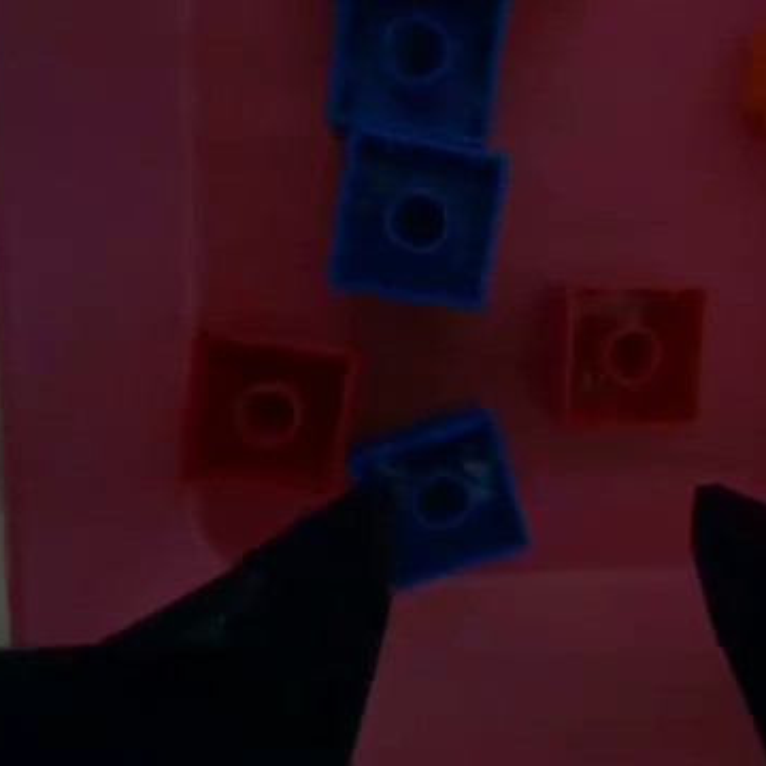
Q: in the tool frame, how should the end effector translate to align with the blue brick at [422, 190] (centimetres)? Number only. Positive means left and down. 2.4, -4.4
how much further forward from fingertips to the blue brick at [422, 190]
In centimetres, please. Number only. 4.7
